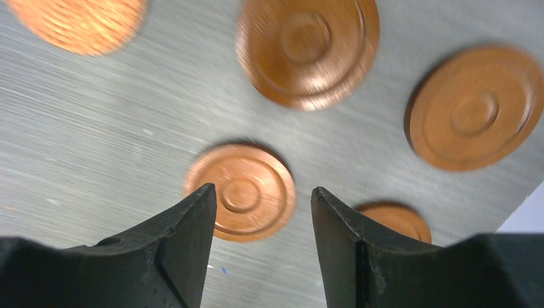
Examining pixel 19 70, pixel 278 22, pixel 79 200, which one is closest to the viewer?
pixel 278 22

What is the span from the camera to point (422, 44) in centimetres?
22.1

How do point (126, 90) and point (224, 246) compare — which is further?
point (224, 246)

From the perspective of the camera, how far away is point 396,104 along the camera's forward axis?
242 millimetres

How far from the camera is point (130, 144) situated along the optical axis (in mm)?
259

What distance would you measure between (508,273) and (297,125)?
22.3 centimetres

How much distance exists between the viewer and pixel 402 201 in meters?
0.28

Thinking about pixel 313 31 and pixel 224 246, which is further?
pixel 224 246

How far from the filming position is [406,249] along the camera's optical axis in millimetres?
62

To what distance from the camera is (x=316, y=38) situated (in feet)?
0.70

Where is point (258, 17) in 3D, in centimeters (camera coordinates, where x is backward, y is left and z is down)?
(-20.8, 0.8, -10.5)

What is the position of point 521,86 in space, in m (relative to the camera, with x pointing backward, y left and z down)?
(-0.227, -0.209, -0.058)

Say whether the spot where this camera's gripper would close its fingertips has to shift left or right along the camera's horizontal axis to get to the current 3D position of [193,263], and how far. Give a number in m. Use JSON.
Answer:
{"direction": "left", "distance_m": 0.025}

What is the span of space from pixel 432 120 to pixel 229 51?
7.19 inches

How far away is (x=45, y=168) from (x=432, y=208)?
15.44 inches

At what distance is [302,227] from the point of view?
0.976 ft

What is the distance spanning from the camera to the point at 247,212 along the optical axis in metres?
0.28

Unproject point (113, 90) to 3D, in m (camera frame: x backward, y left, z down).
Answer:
(-0.238, 0.134, -0.058)

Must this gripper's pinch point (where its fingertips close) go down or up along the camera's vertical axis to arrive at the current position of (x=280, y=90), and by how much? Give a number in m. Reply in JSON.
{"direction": "up", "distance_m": 0.073}

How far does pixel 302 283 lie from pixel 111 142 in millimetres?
261

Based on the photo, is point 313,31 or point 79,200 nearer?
point 313,31

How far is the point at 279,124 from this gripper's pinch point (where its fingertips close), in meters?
0.11

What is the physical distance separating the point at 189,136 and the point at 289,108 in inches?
3.72

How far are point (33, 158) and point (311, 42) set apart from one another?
0.925 ft

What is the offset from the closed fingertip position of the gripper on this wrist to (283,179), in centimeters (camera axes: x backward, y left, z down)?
(-11.4, -1.7, 0.3)

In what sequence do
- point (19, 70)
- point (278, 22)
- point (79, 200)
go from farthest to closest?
point (79, 200), point (19, 70), point (278, 22)

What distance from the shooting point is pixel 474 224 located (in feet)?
0.97
